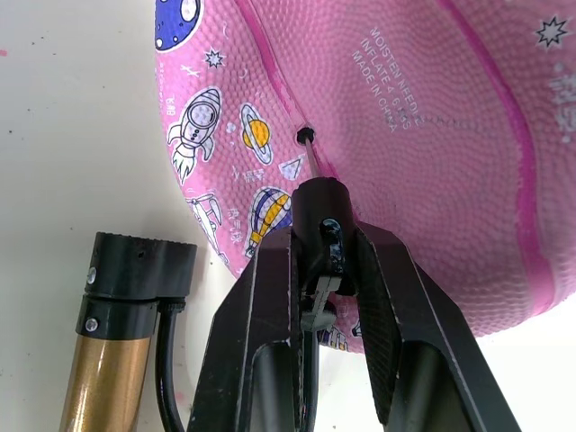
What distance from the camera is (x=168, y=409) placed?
0.520 ft

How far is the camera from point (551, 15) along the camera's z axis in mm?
64

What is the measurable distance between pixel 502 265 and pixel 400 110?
0.163ft

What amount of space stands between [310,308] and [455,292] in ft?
0.116

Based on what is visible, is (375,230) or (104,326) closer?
(375,230)

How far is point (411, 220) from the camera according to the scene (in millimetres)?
97

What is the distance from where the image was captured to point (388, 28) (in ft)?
0.321

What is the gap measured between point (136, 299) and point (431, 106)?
0.133 meters

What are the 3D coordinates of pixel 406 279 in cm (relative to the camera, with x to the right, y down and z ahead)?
(2.3, 1.3, 6.9)

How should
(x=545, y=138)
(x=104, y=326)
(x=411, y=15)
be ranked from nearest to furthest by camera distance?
(x=545, y=138) < (x=411, y=15) < (x=104, y=326)

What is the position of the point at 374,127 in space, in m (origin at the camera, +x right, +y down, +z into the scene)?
(0.027, -0.026, 0.108)

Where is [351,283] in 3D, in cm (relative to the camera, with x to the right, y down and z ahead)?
(1.5, 1.7, 8.3)

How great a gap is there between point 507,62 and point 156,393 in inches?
7.16

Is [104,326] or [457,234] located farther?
[104,326]

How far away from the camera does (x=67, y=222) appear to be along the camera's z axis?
0.159m

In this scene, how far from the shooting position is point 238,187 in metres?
0.129

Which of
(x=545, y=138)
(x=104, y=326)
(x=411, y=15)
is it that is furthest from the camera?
(x=104, y=326)

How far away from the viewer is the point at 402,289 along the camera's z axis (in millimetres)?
67

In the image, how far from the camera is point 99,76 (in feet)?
0.553

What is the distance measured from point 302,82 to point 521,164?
73 mm

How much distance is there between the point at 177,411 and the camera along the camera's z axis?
0.168 meters

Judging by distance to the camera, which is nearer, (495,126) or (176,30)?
(495,126)

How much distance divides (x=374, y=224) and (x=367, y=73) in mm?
46
